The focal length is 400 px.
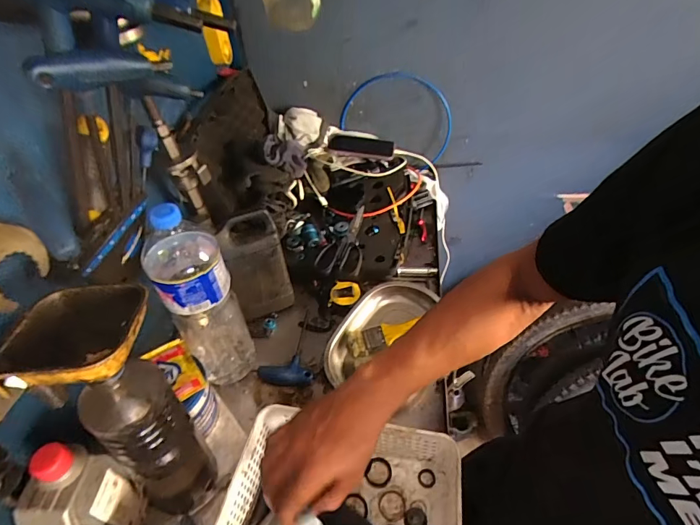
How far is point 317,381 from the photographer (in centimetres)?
62.1

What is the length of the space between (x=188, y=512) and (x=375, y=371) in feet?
1.015

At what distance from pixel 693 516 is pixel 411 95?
2.778ft

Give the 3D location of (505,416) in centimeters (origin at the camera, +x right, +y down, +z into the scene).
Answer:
(45.0, 44.6, 116.1)

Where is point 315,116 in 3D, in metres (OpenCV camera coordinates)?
(-0.077, -0.328, 0.906)

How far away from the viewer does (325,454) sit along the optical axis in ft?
1.236

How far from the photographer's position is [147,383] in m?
0.385

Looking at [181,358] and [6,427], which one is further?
[181,358]

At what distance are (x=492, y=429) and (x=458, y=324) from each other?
0.888 m

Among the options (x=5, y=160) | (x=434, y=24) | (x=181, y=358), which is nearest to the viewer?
(x=5, y=160)

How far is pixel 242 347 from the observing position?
2.112ft

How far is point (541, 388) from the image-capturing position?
1074mm

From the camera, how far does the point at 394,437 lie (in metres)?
0.484

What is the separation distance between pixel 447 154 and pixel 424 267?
335mm

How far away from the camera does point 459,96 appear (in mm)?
835

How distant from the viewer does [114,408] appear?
0.350 metres

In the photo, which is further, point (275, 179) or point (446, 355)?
point (275, 179)

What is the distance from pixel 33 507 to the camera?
1.201 ft

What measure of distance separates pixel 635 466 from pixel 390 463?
1.118 feet

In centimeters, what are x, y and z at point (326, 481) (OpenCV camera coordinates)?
(-2.2, 20.3, 37.4)

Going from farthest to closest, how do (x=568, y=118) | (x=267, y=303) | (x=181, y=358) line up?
(x=568, y=118) > (x=267, y=303) > (x=181, y=358)

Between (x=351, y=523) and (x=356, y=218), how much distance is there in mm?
493
